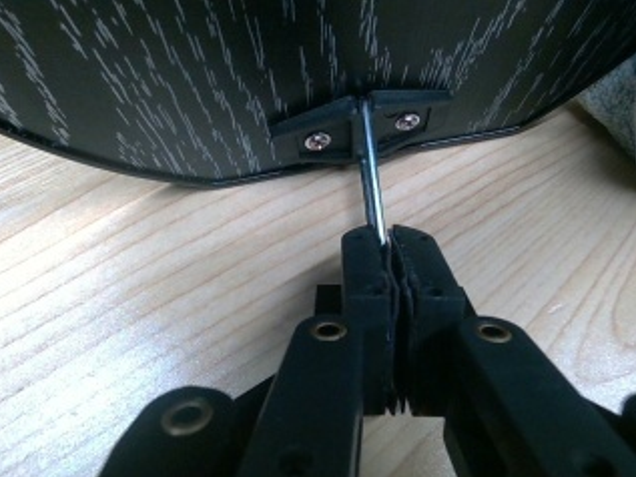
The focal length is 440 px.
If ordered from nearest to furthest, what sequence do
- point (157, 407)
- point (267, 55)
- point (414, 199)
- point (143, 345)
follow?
point (157, 407) → point (267, 55) → point (143, 345) → point (414, 199)

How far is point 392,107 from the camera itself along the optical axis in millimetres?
89

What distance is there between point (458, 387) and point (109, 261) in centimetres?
9.6

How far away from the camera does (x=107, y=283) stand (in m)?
0.117

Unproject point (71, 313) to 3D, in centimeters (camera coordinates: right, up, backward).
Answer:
(-6.2, -1.9, -11.3)

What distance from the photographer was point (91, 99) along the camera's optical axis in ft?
0.288

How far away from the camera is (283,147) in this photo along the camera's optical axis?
9.7 cm

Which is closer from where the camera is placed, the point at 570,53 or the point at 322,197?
the point at 570,53

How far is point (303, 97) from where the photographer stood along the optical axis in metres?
0.089

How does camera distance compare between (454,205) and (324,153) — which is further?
(454,205)

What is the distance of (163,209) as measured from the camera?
12.9 centimetres

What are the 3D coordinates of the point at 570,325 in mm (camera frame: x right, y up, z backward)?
(63, -22, -105)

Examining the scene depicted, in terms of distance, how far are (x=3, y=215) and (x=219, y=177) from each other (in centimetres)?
6.4

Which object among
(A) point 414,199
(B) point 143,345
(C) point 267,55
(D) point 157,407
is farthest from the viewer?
(A) point 414,199

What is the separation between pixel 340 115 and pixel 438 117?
0.081 feet

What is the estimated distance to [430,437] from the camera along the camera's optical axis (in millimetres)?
92

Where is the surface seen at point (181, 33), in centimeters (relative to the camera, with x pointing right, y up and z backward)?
(-2.4, 3.6, -7.7)

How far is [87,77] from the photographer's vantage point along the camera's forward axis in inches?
3.24

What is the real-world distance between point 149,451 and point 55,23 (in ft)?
0.217

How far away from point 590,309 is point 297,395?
0.088 m

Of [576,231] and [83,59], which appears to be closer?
[83,59]

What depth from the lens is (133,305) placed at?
11.4 centimetres
